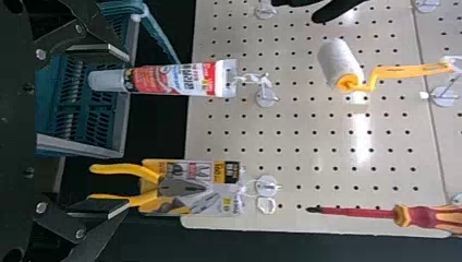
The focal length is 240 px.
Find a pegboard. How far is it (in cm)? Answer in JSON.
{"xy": [343, 145], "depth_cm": 37.8}
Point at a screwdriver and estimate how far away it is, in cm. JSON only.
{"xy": [440, 217], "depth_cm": 25.4}
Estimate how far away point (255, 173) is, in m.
0.38
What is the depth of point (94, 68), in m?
0.47
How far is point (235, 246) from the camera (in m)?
0.39
